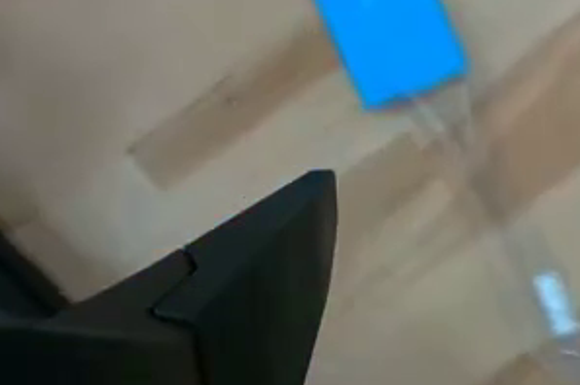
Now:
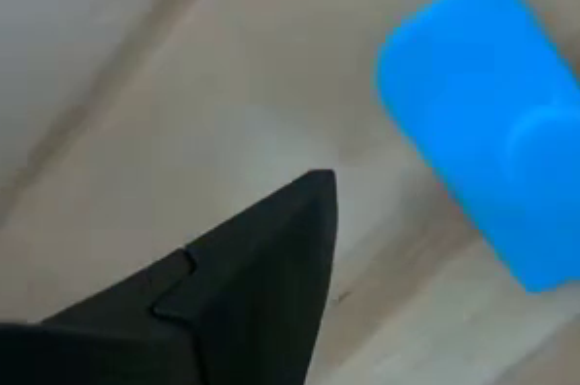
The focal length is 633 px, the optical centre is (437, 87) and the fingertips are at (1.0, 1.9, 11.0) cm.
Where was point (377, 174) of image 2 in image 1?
[278, 10]
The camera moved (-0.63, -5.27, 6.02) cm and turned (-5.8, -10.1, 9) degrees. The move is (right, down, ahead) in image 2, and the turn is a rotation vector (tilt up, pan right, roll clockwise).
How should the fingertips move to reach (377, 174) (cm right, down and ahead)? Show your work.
In image 1: (278, 10)
Lens distortion: small
Without the rotation = (278, 10) rotated by (5.8, 10.1, -9) degrees = (376, -36)
Disparity in y = -36 - 174 = -210 px
Pixels from centre = -36 - 87 = -123 px
Depth = (focal length * move down - pixels from centre * move ahead) / disparity = (633 * (-5.27) - (-123) * 6.02) / (-210) = (-3335.91 - (-740.46)) / (-210) = -2595.45 / (-210) = 12.4 cm
Right of the camera = (x - centre x) * depth / focal length = (377 - 437) * 12.4 / 633 = -1.2 cm
Down from the camera = (y - centre y) * depth / focal length = (174 - 87) * 12.4 / 633 = 1.7 cm
From the fingertips = (right, down, depth) - fingertips = (-1.2, 1.7, 12.4) - (1.0, 1.9, 11.0) = (-2.2, -0.2, 1.4) cm
Between the fingers? maybe
